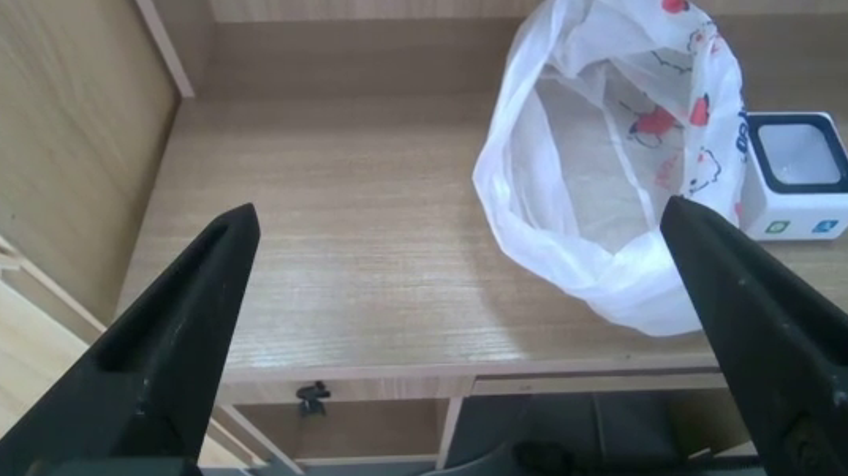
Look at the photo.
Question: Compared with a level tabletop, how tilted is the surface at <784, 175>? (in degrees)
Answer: 6 deg

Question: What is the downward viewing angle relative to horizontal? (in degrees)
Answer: 56 deg

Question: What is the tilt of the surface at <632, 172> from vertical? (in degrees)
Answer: 89 deg

